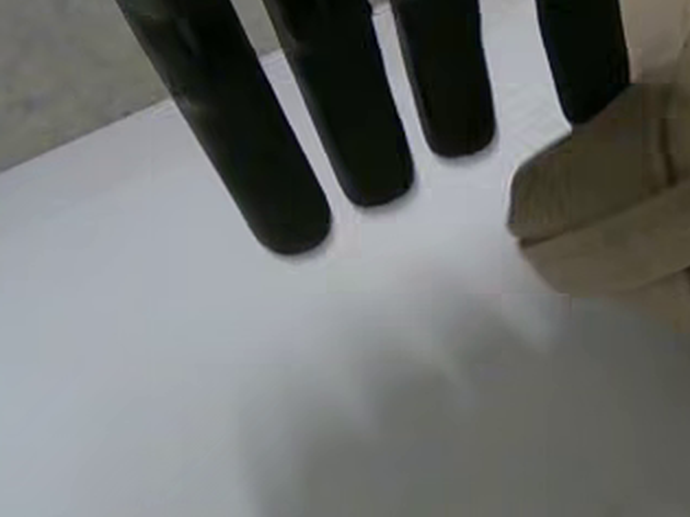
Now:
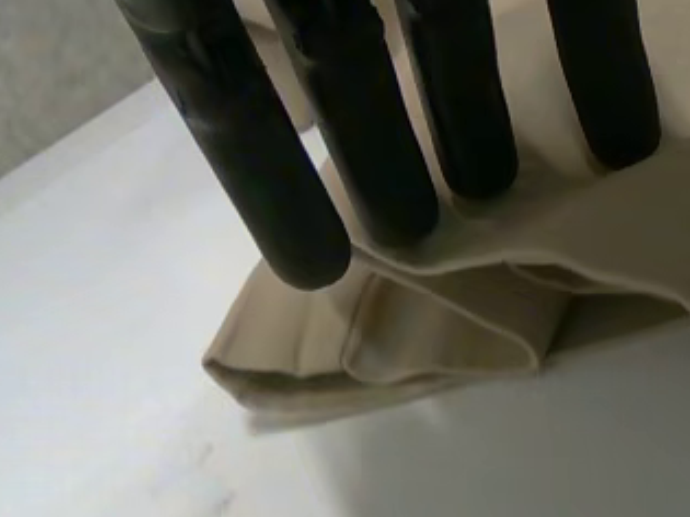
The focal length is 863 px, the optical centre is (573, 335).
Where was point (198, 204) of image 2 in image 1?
[150, 390]
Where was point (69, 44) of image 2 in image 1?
[31, 61]
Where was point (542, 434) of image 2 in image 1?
out of view
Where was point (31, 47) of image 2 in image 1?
out of view
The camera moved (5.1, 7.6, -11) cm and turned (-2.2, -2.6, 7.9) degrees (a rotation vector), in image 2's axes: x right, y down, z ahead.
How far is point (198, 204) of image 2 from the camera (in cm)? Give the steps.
Match in image 1: (150, 390)
Lens distortion: small
Without the rotation = (150, 390) rotated by (2.2, 2.6, -7.9) degrees = (208, 410)
Shift in y = 410 - 204 = 206 px
Pixels from centre = 410 - 335 = 75 px
Depth = (focal length * move down - pixels from centre * move ahead) / shift = (863 * 7.6 - 75 * (-11)) / 206 = (6558.8 - (-825)) / 206 = 7383.8 / 206 = 35.8 cm
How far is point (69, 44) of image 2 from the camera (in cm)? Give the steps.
Match in image 1: (31, 61)
Lens distortion: too large to triangulate
Depth by eye ≈ 63.2 cm
